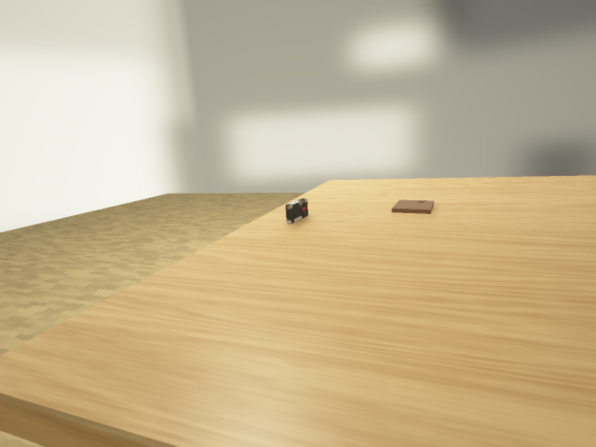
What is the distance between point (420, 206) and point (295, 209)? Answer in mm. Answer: 235
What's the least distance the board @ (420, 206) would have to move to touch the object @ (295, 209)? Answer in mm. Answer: 155
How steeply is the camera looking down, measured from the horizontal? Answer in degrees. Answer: 14
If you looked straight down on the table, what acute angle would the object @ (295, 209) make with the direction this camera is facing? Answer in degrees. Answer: 28
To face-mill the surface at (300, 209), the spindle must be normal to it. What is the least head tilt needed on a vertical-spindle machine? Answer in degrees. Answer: 90
